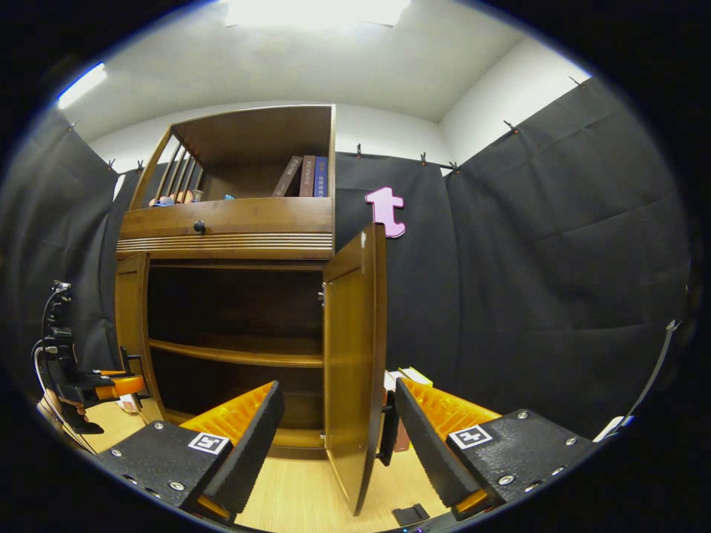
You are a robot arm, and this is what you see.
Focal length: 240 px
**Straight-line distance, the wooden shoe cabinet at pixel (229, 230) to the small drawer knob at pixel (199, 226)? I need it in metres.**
0.07 m

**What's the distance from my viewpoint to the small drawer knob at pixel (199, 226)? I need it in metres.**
0.40 m

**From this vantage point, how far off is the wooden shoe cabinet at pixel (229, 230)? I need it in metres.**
0.42 m

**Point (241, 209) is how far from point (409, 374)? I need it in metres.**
0.63 m

